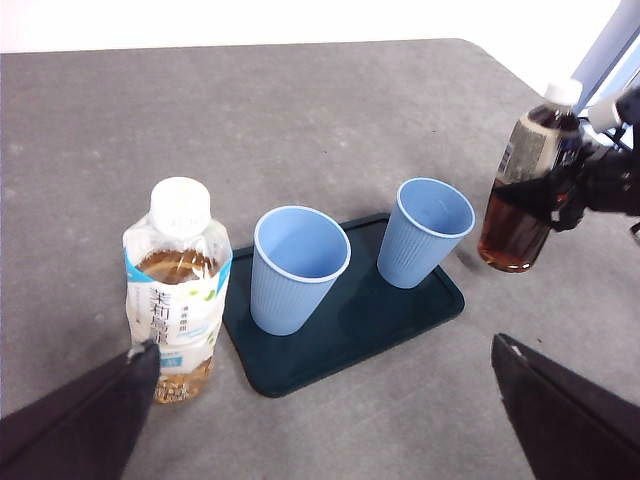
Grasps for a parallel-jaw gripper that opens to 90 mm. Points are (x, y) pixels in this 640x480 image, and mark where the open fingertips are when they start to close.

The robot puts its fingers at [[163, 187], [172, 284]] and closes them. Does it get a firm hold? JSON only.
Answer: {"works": true}

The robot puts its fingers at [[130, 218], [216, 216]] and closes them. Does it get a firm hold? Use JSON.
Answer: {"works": true}

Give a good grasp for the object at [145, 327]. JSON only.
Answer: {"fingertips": [[103, 228], [236, 253]]}

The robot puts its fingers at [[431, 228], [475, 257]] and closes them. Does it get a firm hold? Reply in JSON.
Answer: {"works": true}

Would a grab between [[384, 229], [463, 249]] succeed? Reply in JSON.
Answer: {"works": true}

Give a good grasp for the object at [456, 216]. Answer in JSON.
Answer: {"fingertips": [[384, 217], [464, 240]]}

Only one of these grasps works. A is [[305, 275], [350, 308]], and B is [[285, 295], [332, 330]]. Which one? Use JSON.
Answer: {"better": "A", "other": "finger_hits_object"}

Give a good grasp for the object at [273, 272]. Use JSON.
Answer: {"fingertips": [[237, 250], [321, 309]]}

